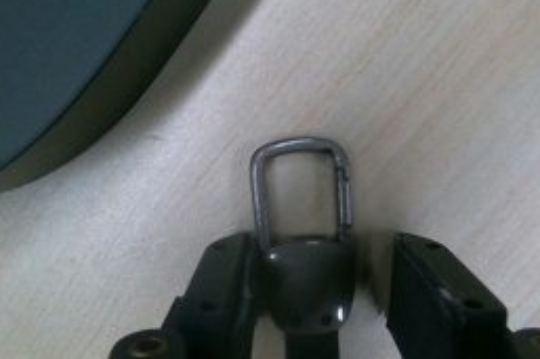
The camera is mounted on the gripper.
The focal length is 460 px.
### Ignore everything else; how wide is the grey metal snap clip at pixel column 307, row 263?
0.021 metres

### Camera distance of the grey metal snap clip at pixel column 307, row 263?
0.087 metres

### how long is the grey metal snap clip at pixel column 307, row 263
0.041 metres

